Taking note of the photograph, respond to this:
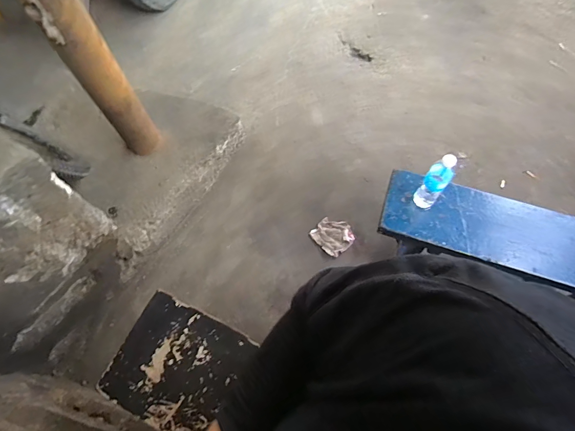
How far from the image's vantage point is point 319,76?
2.011 m

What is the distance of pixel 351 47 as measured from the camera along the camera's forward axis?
2028 mm

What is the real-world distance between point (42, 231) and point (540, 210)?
4.639 feet

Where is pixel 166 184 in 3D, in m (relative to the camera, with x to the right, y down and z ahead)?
(-0.521, -0.133, 1.478)

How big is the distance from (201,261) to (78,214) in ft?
1.953

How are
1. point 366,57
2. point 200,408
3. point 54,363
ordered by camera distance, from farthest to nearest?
point 366,57 > point 54,363 > point 200,408

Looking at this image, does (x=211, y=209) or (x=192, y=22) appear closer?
(x=211, y=209)

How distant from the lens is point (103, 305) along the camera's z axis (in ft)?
4.389

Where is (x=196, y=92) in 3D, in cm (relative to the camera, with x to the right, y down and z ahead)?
(-49.7, -67.4, 189.0)

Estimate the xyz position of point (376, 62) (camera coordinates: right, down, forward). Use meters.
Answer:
(0.505, -0.875, 1.987)

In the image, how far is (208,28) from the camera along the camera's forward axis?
81.90 inches

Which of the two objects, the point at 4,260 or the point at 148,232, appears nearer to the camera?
the point at 4,260

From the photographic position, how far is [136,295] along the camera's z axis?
1474mm

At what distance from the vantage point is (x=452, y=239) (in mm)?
1025

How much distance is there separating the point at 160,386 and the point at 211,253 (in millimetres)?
710

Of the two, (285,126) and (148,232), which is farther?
(285,126)

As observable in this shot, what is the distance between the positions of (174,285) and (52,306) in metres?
0.434

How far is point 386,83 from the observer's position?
1960 mm

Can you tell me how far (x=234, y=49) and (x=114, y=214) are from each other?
119.0 centimetres

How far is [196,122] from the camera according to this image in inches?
61.65

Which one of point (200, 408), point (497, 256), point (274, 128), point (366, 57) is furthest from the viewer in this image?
point (366, 57)

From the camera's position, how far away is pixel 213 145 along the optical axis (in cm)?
154.4

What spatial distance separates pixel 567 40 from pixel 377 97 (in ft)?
3.735
